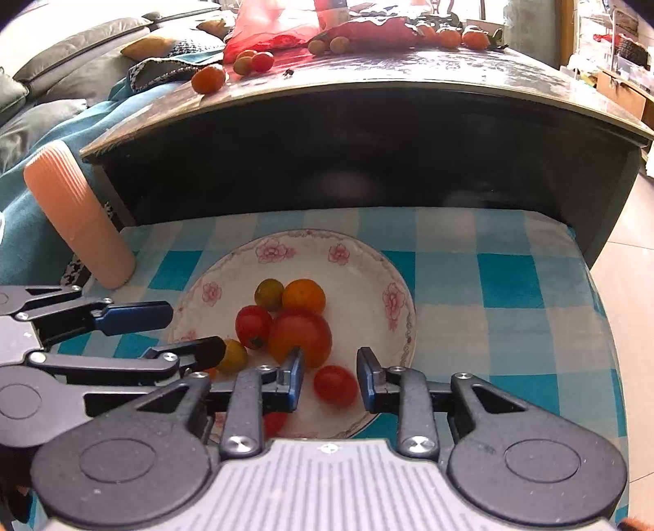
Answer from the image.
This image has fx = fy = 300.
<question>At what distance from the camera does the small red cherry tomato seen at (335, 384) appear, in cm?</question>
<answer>17.3 centimeters</answer>
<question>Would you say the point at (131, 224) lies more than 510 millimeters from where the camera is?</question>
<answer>No</answer>
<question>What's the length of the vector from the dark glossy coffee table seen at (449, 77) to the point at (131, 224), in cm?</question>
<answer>44.3 centimeters</answer>
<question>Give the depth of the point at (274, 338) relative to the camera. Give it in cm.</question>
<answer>19.0 centimeters</answer>
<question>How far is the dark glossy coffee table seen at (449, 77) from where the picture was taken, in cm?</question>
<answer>17.8 centimeters</answer>
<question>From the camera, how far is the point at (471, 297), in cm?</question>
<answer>22.3 centimeters</answer>
